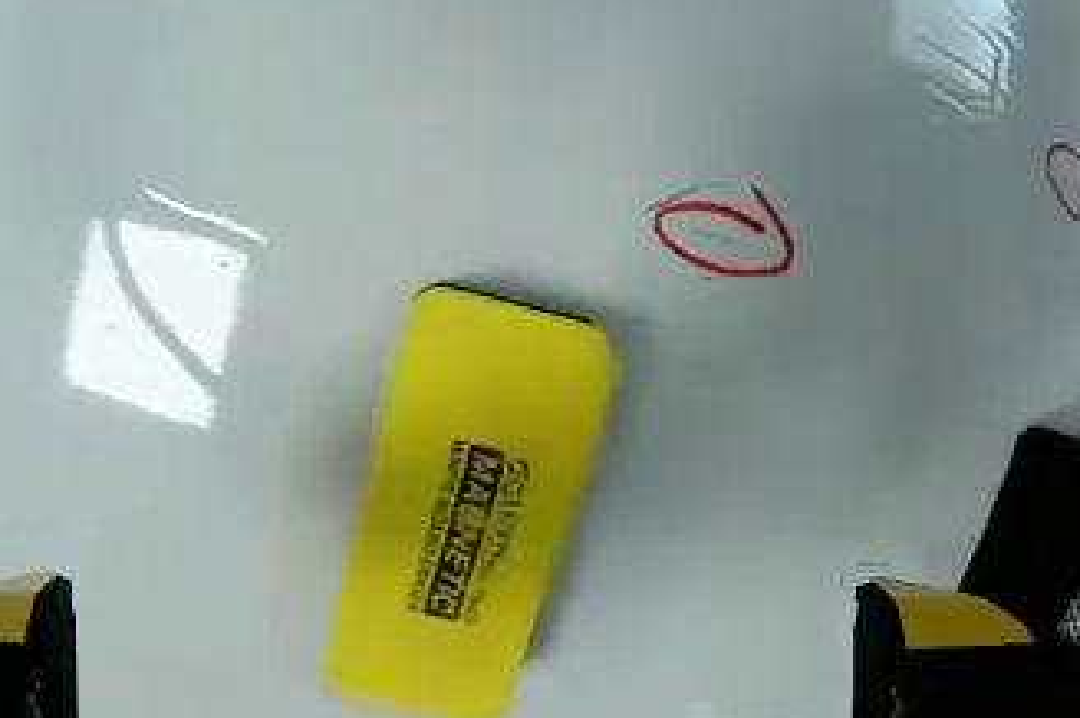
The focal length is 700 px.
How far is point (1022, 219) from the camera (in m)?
0.176
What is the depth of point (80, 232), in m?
0.177
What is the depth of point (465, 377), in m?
0.152
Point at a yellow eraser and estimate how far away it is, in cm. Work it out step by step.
Pixel: (488, 426)
Edges: (368, 484), (566, 534)
Size in the image = √((566 - 368)² + (534 - 484)²) = 204 px
Actual size ≈ 4.7 cm
Distance = focal length · actual size / size in the image = 700 · 4.7 / 204 = 16.1 cm
